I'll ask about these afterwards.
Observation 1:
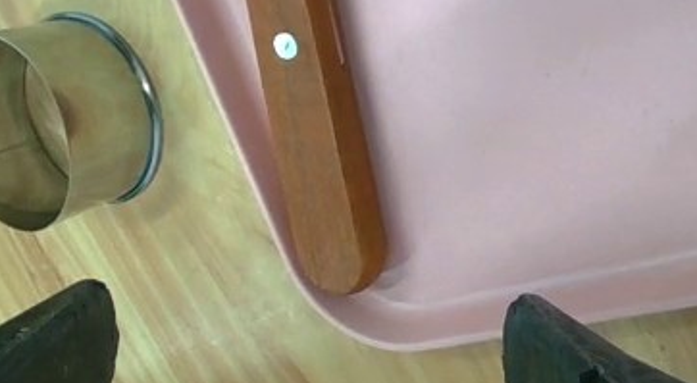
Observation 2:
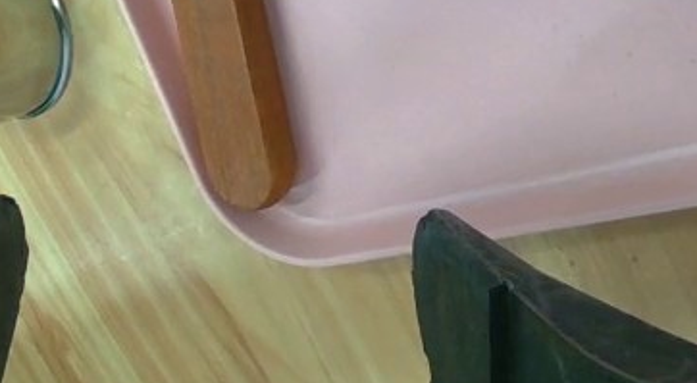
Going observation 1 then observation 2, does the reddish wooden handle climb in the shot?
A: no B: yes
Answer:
B
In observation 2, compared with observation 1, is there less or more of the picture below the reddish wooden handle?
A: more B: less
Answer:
A
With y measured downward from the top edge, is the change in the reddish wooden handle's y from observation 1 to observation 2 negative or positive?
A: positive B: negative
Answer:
B
